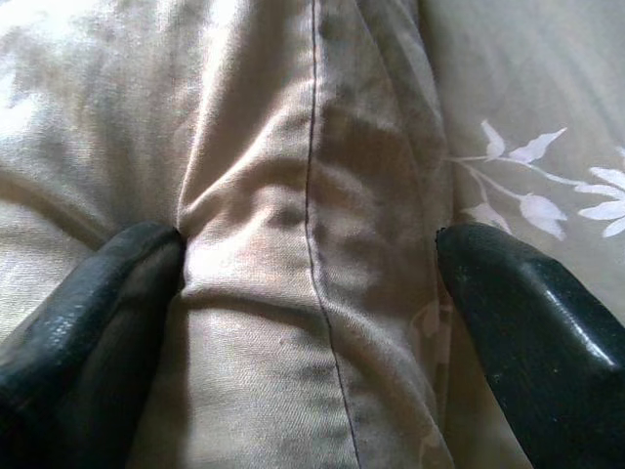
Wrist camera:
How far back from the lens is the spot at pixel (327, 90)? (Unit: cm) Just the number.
9.7
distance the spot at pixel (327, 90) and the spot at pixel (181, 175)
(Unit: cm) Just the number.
4.3
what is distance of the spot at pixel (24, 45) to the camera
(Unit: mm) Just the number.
99
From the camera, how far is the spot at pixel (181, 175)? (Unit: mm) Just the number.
99
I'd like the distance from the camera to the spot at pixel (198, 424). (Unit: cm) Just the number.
7.3
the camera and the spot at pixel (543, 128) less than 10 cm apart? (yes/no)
no
